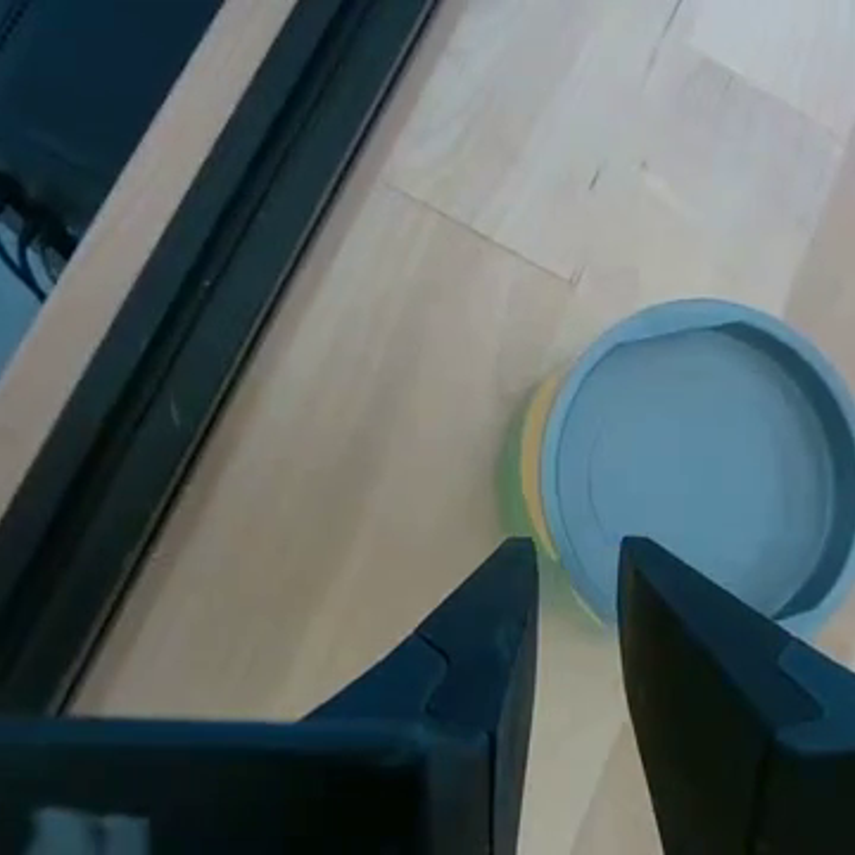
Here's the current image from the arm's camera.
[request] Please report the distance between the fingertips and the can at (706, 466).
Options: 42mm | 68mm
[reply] 42mm
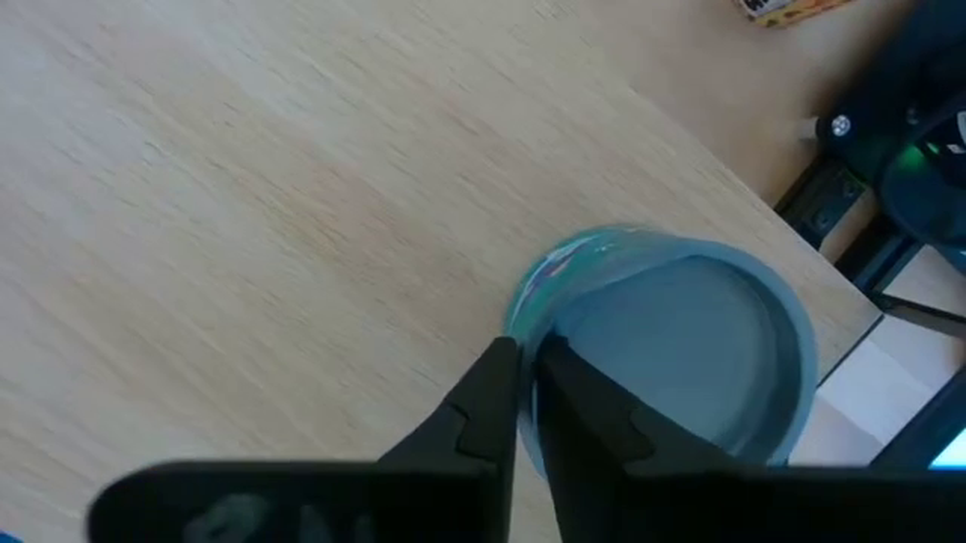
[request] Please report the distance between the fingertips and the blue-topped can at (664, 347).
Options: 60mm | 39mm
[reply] 39mm
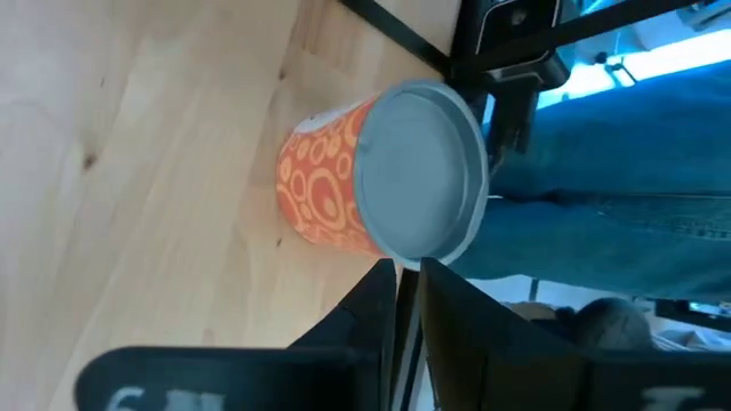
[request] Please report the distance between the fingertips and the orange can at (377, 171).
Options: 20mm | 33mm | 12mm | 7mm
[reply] 33mm
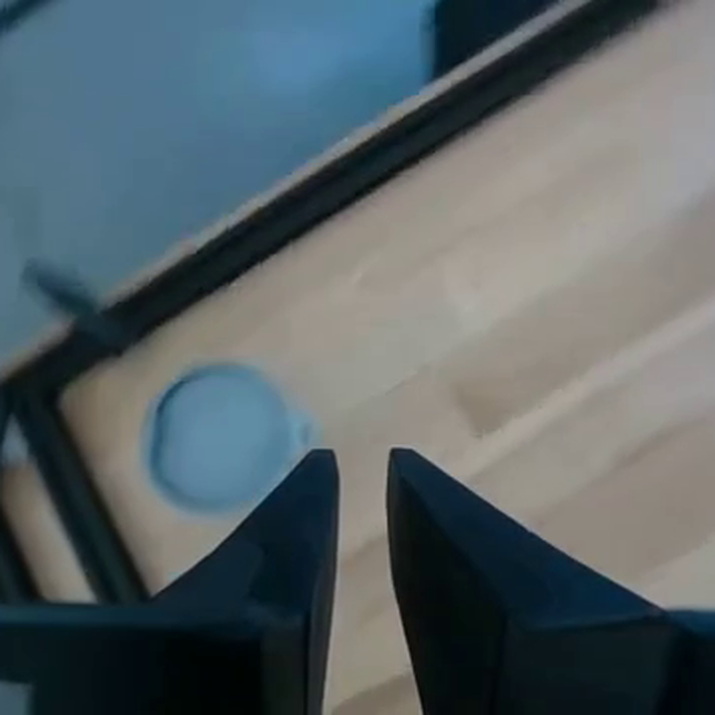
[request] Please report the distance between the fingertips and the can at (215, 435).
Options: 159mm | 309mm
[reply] 159mm
